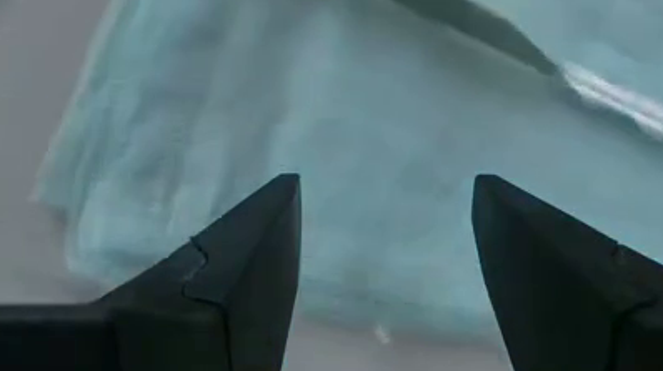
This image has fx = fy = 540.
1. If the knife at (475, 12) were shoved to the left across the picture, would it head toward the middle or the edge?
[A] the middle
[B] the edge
A
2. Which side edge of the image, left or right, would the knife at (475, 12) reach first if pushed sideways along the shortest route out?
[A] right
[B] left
A
